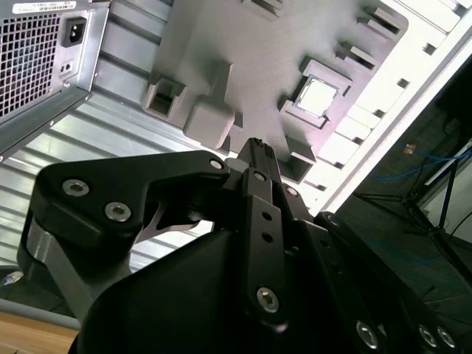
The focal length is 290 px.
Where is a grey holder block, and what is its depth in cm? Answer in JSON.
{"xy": [164, 94], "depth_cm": 31.6}
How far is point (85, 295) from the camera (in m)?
0.07
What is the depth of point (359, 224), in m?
1.54
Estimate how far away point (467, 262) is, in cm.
154.7
